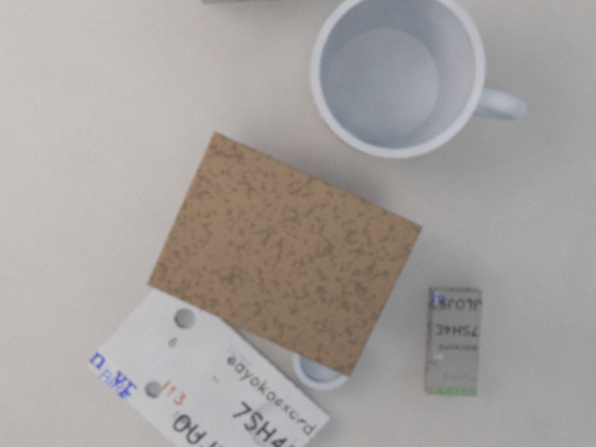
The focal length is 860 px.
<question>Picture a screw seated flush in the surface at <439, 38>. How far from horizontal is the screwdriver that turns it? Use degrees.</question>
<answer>7</answer>
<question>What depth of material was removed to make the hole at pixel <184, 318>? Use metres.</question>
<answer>0.011</answer>
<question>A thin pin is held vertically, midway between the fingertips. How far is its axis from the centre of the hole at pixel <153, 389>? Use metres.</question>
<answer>0.098</answer>
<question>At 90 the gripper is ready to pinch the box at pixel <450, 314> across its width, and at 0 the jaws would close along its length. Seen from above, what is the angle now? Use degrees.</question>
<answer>87</answer>
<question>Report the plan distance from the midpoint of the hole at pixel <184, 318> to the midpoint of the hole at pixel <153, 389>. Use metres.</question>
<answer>0.047</answer>
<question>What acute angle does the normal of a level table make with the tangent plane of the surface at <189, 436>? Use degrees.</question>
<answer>90</answer>
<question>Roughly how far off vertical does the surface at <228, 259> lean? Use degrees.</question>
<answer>90</answer>
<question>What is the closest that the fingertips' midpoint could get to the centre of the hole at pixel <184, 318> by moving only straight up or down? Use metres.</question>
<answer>0.055</answer>
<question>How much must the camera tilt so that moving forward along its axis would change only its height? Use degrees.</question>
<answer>3</answer>
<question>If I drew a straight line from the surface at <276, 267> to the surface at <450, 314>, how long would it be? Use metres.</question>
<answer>0.177</answer>
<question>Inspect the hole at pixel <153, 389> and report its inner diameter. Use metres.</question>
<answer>0.011</answer>
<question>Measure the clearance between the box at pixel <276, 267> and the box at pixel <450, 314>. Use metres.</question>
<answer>0.044</answer>
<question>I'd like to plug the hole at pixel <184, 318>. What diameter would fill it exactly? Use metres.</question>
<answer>0.013</answer>
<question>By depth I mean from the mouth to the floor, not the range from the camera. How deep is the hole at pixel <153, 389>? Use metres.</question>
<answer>0.009</answer>
